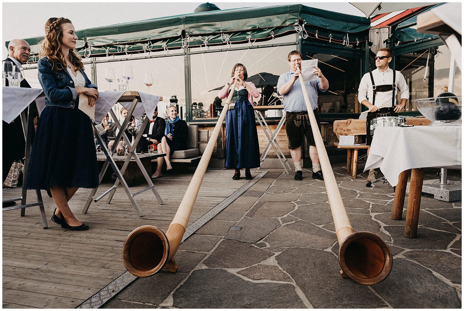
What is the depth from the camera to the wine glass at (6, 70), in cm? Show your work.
Edge pixels: (10, 61), (10, 85)
Real span across the line of sight ~ 20.0 cm
Apparent span = 85 - 61 = 24 px
Focal length ~ 310 px
Depth = focal length * real span / apparent span = 310 * 20.0 / 24 = 258.3 cm
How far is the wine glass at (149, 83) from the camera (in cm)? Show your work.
Edge pixels: (151, 73), (149, 93)
Real span across the line of sight ~ 22.3 cm
Apparent span = sqrt((151 - 149)**2 + (93 - 73)**2) = 20 px
Depth = focal length * real span / apparent span = 310 * 22.3 / 20 = 345.6 cm
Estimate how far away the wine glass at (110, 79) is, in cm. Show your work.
Edge pixels: (106, 69), (111, 90)
Real span across the line of sight ~ 21.7 cm
Apparent span = sqrt((111 - 106)**2 + (90 - 69)**2) = 22 px
Depth = focal length * real span / apparent span = 310 * 21.7 / 22 = 305.8 cm
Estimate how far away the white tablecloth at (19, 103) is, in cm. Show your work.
Edge pixels: (2, 106), (44, 106)
Real span across the line of sight ~ 30.1 cm
Apparent span = 44 - 2 = 42 px
Depth = focal length * real span / apparent span = 310 * 30.1 / 42 = 222.2 cm
